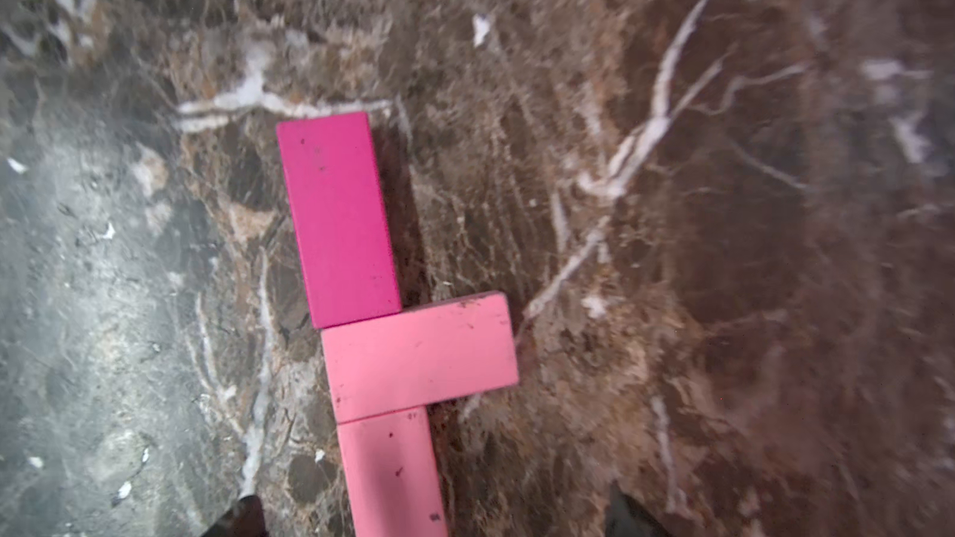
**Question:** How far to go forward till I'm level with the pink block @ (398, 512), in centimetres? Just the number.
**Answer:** 2.4

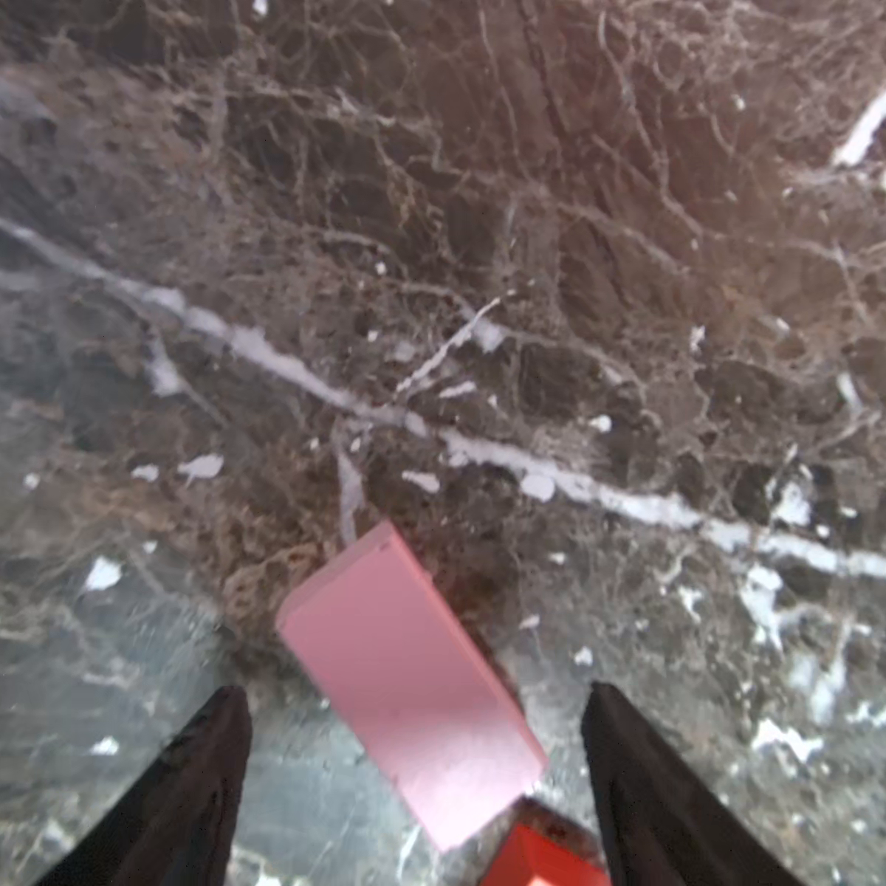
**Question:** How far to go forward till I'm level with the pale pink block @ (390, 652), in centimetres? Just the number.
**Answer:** 0.8

